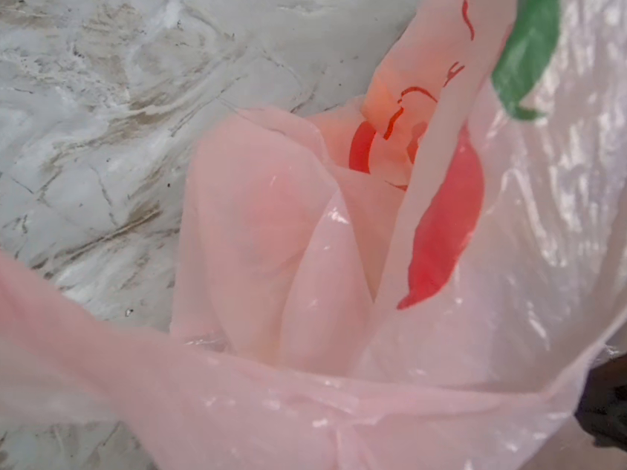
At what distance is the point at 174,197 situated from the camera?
266 millimetres

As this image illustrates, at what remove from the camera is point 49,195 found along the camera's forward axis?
0.270 meters

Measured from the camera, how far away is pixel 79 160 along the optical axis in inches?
10.99

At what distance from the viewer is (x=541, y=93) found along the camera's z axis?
10.0 cm

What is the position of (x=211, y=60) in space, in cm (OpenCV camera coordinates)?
(-6.1, -9.5, 30.8)

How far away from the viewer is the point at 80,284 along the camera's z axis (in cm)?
24.6

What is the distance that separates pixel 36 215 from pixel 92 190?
0.031 meters

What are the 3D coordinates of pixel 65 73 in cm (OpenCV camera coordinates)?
(-14.9, -8.9, 30.8)

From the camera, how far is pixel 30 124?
0.292 metres

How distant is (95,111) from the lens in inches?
11.58

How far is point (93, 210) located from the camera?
264 millimetres

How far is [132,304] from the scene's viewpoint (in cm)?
24.0

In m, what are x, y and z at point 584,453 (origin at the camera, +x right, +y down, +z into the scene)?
(0.112, 0.086, 0.200)
